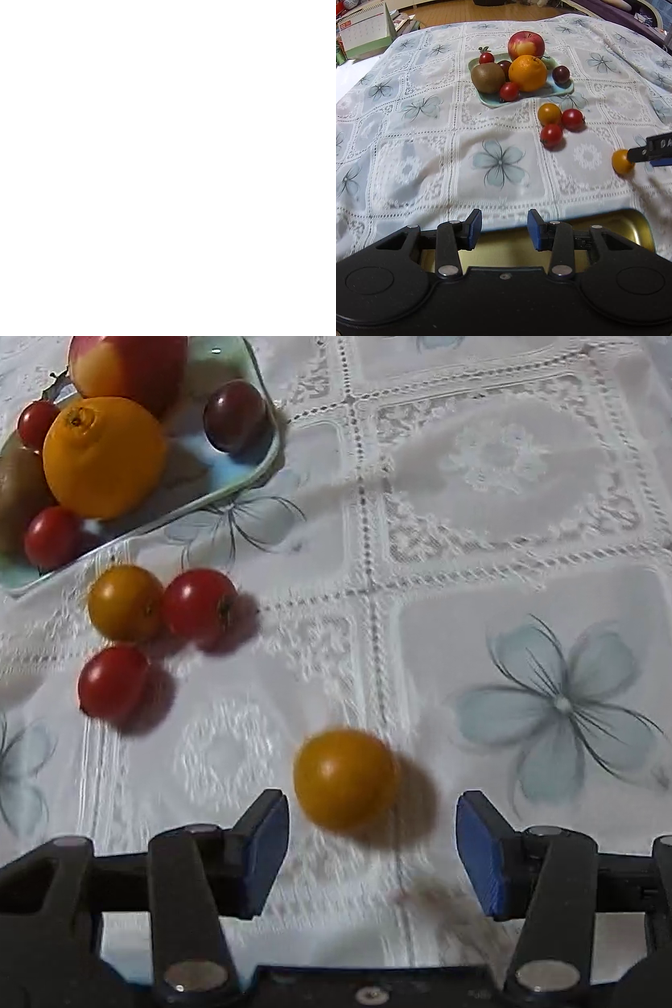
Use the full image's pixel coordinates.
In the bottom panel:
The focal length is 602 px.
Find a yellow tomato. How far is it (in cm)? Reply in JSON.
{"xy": [346, 778], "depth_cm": 19.5}
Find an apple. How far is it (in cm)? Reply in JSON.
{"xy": [130, 347], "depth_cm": 28.0}
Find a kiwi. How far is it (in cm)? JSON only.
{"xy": [3, 502], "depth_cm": 28.4}
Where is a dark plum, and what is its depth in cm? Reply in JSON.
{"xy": [236, 415], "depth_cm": 29.2}
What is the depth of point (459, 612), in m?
0.244
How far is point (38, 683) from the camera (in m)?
0.276
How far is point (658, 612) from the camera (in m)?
0.230
